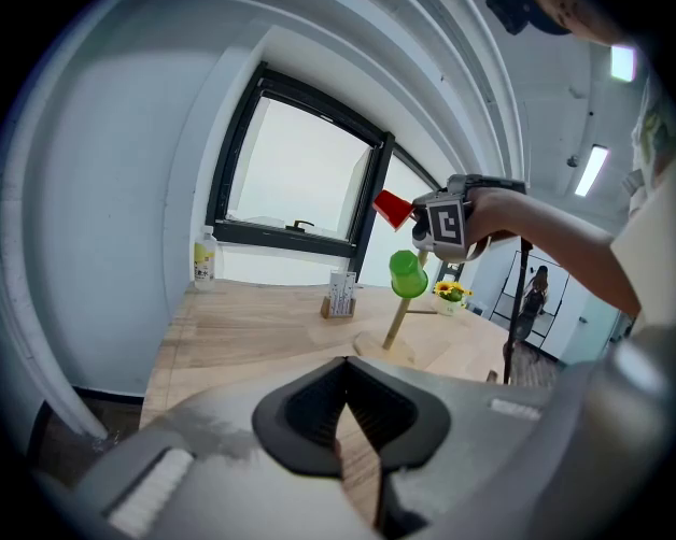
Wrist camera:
Input: Please report the distance between the lens and the spot at (280, 369).
(1) 34 in (2) 19 in (3) 10 in
Output: (3)
Input: Can you tell how far the spot at (470, 213) is from the camera?
(1) 4 in (2) 8 in (3) 6 in (4) 3 in
Output: (3)
Input: Need depth of the spot at (428, 327) from the camera.
(1) 21 in (2) 44 in (3) 92 in
Output: (1)
Input: Depth of the spot at (300, 280) from the viewer?
(1) 41 in (2) 9 in (3) 19 in
Output: (1)
Input: How far apart are the spot at (300, 280) and the spot at (250, 135) in real space, point to point?
(1) 102 in (2) 72 in (3) 50 in (4) 35 in
Output: (4)
Input: Please tell me whether the spot at (250, 135) or the spot at (413, 168) is farther from the camera.
(1) the spot at (413, 168) (2) the spot at (250, 135)
Output: (1)
Input: For this image, determine the depth of the spot at (391, 309).
(1) 25 in (2) 38 in
Output: (1)
